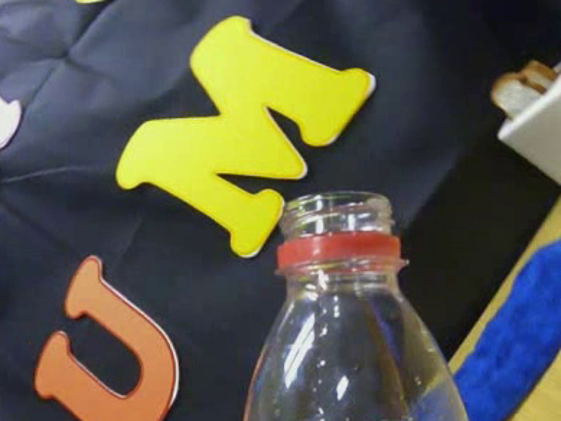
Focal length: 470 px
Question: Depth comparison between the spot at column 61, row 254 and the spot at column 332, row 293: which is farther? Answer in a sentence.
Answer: Of the spot at column 61, row 254 and the spot at column 332, row 293, the more distant from the viewpoint is the spot at column 61, row 254.

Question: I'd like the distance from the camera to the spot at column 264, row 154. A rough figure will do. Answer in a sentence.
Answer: The distance between the lens and the spot at column 264, row 154 is 66 cm.

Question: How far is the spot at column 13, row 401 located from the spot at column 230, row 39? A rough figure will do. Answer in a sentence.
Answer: Measured in 3D, the distance from the spot at column 13, row 401 to the spot at column 230, row 39 is 79 cm.

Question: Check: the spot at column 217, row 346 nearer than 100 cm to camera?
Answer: yes

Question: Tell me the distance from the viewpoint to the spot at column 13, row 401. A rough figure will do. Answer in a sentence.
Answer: As far as I can tell, the spot at column 13, row 401 is 69 cm from the camera.

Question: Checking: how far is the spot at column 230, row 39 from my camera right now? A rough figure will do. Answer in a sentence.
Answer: The distance from the camera to the spot at column 230, row 39 is 72 cm.

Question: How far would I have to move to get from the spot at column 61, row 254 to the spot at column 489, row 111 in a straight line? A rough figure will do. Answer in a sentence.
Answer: The spot at column 61, row 254 and the spot at column 489, row 111 are 71 cm apart.

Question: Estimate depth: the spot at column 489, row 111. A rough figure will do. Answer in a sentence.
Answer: The spot at column 489, row 111 appears at a camera distance of 61 cm.

